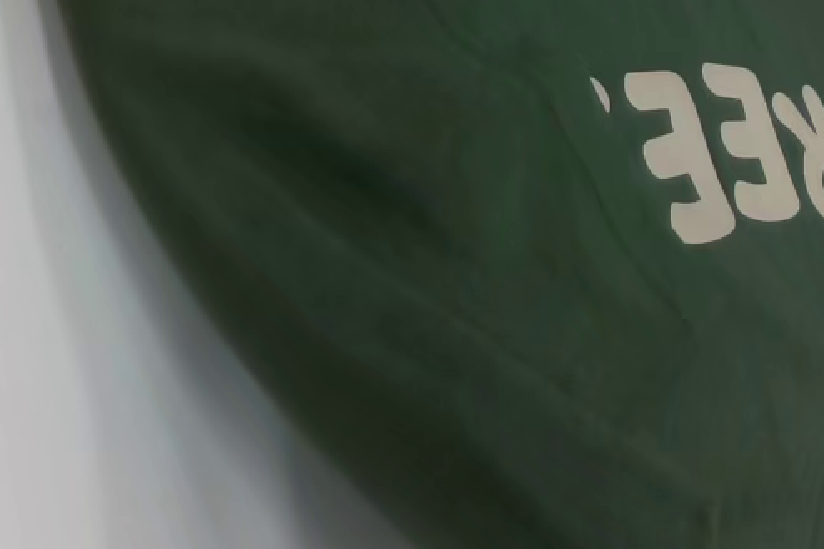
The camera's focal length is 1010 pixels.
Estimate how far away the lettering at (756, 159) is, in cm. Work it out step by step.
Real size ~ 5.2 cm
Edge pixels: (732, 67), (772, 220)
Size in the image = sqrt((772 - 732)**2 + (220 - 67)**2) = 158 px
Distance = focal length * real size / size in the image = 1010 * 5.2 / 158 = 33.2 cm
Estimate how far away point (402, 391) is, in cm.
20.2
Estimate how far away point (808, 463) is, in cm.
29.0
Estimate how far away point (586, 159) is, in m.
0.267
